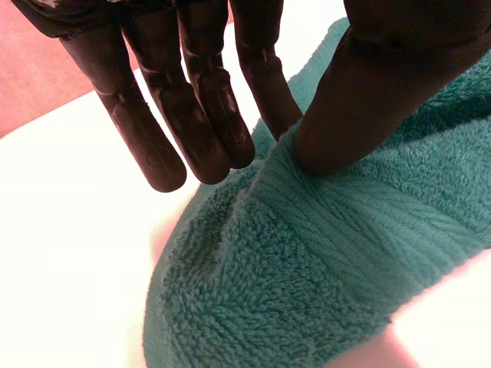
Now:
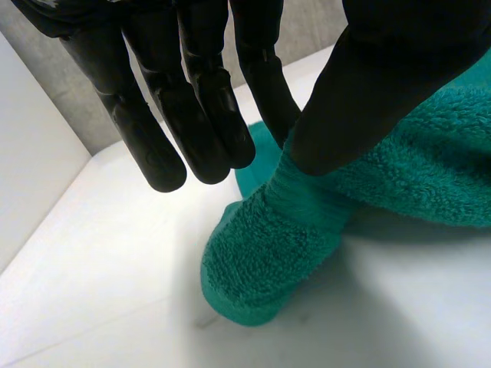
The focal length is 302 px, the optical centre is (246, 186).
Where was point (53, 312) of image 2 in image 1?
out of view
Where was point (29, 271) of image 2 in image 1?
out of view
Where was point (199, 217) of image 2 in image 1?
[139, 221]
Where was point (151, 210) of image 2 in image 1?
[75, 215]
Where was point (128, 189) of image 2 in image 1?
[43, 187]
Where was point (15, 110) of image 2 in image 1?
out of view
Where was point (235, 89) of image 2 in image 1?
hidden
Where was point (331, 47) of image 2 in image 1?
hidden
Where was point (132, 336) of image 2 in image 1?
out of view
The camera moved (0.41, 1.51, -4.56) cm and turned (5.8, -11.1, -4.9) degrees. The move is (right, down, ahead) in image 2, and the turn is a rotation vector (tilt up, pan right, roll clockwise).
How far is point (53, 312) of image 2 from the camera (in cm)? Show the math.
Same point in image 1: out of view, so can't triangulate
Estimated depth ≈ 23.2 cm
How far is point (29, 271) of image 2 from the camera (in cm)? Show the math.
Same point in image 1: out of view, so can't triangulate
Estimated depth ≈ 31.3 cm
